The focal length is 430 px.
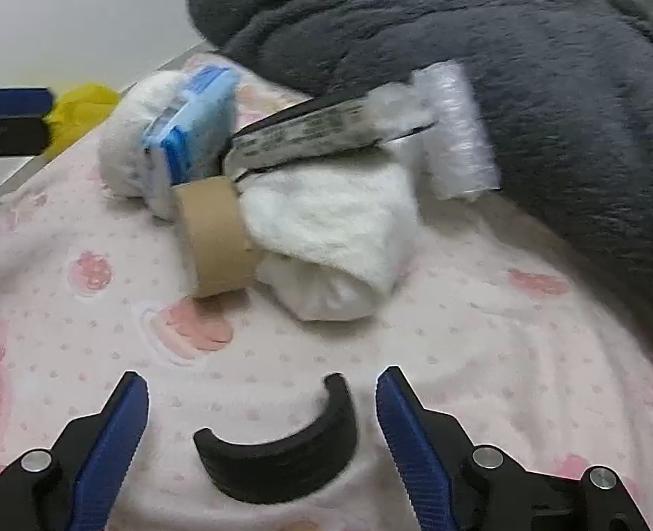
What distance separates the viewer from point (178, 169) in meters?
0.173

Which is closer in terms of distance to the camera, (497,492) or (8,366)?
(497,492)

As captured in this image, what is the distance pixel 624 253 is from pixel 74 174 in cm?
30.5

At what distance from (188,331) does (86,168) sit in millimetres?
160

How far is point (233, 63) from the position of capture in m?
0.332

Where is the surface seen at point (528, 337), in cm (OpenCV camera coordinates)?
(7.6, 2.6, 14.6)

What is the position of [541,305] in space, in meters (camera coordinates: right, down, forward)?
(0.088, 0.016, 0.158)

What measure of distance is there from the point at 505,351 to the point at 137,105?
0.621 ft

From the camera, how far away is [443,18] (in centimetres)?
21.8

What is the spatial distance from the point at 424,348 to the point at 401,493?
0.175 ft

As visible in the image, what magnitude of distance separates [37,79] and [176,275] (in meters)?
1.226

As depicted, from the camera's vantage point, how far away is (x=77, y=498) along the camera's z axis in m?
0.062

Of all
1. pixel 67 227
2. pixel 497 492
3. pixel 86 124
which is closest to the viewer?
pixel 497 492

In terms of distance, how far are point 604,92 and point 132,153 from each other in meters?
0.228

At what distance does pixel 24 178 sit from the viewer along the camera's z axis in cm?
100.2

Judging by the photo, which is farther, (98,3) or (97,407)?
(98,3)

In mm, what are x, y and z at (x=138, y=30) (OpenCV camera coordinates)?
(-631, -838, 1227)

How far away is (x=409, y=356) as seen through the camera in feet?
0.484

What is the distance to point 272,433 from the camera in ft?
0.422

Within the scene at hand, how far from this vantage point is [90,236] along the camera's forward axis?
7.56 inches

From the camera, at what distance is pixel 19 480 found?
58mm

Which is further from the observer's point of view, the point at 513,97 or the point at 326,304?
the point at 513,97

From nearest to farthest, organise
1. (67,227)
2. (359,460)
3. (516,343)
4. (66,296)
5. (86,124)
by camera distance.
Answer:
(359,460)
(516,343)
(66,296)
(67,227)
(86,124)
